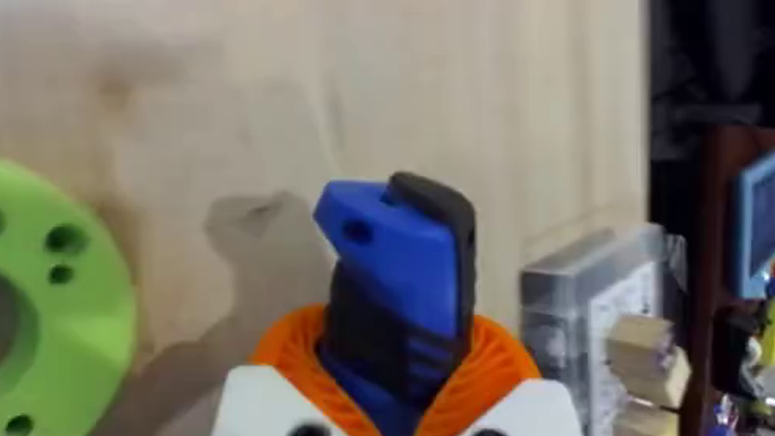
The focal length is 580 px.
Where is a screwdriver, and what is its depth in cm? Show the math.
Location: (393, 315)
Opposite edges: (322, 332), (470, 332)
Size in pixels = 470 - 322 = 148 px
Physical size ~ 4.2 cm
Distance from the camera = focal length * physical size / size in pixels = 580 * 4.2 / 148 = 16.5 cm
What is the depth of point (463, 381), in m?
0.148
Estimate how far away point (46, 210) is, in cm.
14.3
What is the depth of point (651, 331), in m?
0.345
